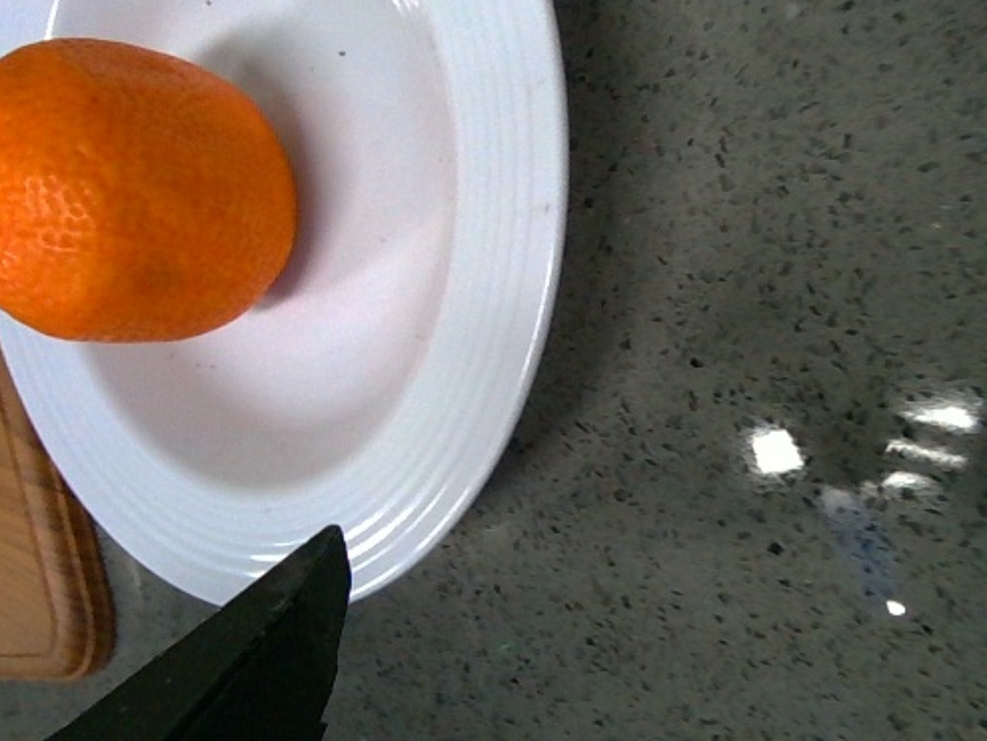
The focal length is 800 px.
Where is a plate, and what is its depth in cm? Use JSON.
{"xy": [378, 10], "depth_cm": 18.8}
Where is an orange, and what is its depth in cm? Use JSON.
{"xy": [124, 210], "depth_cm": 16.5}
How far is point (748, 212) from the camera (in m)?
0.158
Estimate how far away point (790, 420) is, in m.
0.159
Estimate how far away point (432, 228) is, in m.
0.189
